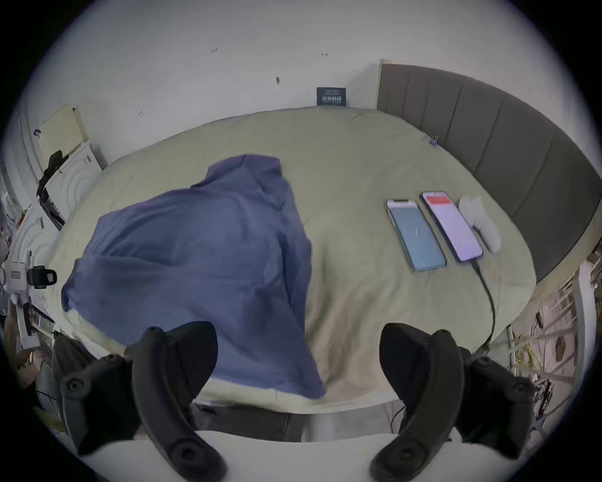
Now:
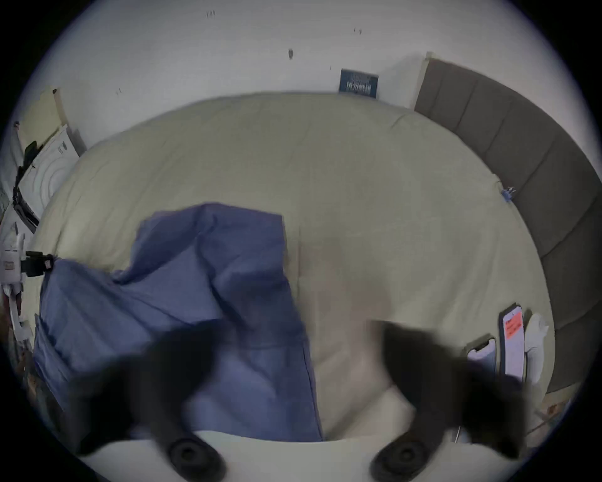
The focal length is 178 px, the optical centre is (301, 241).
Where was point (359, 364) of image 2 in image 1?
[312, 194]
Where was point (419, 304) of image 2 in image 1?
[339, 180]
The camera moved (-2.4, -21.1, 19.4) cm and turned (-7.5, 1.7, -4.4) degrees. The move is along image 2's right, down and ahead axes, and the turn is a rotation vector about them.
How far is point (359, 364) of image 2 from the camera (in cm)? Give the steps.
Same point in image 1: (312, 194)
Lens distortion: too large to triangulate
Depth by eye ≈ 10.4 cm
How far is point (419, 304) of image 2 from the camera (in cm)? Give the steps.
Same point in image 1: (339, 180)
Lens distortion: too large to triangulate
Depth by eye ≈ 12.3 cm
